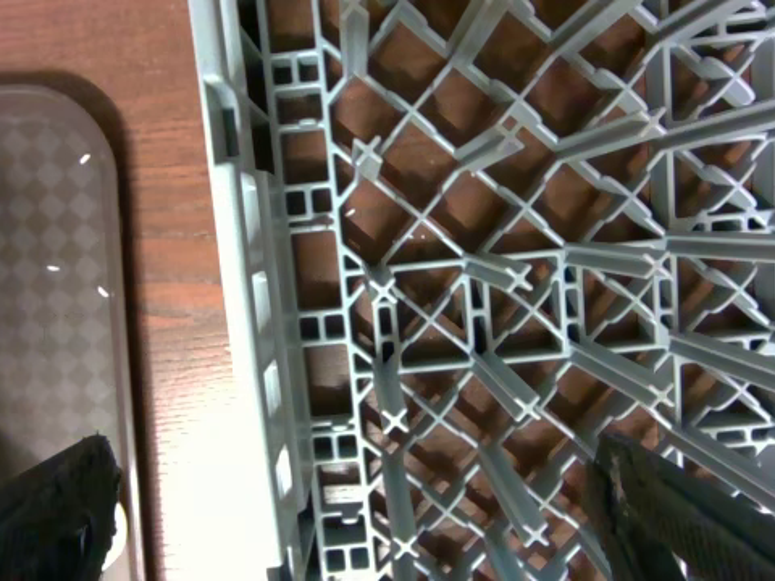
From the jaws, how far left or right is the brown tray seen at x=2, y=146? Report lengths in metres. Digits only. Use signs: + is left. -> 0.190
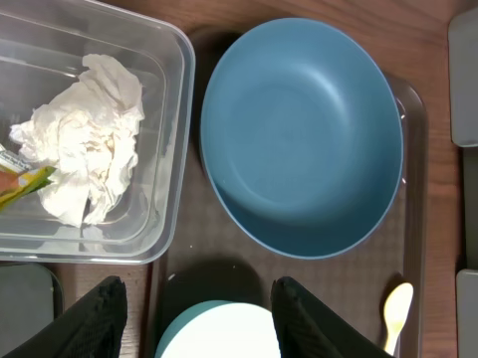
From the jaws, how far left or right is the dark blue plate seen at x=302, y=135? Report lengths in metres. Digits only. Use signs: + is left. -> -0.104
